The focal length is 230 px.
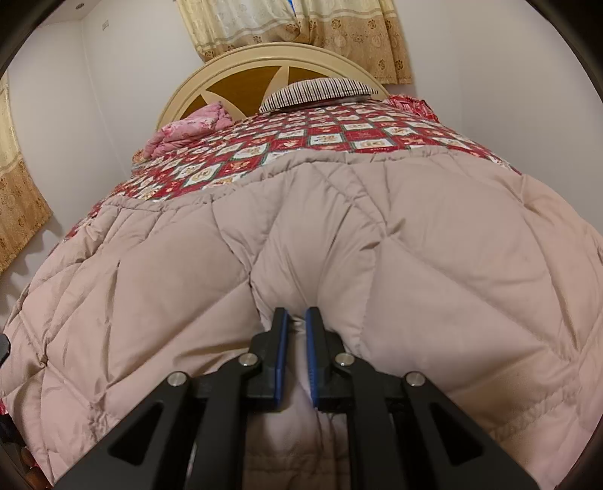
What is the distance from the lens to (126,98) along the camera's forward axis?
1.175 meters

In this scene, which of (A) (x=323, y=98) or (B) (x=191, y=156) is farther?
(A) (x=323, y=98)

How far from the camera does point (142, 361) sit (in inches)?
3.92

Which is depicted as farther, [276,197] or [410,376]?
[276,197]

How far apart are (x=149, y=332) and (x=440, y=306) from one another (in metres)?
0.151

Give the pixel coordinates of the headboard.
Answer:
(241, 64)

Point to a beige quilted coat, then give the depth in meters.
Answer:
(339, 245), 0.126 meters

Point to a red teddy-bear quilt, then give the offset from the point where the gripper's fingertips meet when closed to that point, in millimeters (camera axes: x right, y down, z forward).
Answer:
(320, 140), offset (58, -292, 329)

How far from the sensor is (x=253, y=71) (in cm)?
109.1

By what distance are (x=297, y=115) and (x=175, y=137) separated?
68.3 centimetres

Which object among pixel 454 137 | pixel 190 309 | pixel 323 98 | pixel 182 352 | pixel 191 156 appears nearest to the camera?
pixel 182 352

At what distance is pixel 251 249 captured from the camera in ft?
0.493

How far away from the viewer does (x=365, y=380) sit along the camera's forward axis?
0.064 m

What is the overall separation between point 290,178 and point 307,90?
109.2 cm

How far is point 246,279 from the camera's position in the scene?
0.140 meters

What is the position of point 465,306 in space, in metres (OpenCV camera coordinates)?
(0.075, 0.022, 0.079)

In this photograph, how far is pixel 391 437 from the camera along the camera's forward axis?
4.0 centimetres

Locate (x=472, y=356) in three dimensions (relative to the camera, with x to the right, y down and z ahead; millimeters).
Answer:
(72, 40, 66)

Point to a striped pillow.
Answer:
[320, 92]

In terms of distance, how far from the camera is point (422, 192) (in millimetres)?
140

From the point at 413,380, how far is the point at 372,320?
0.040 meters
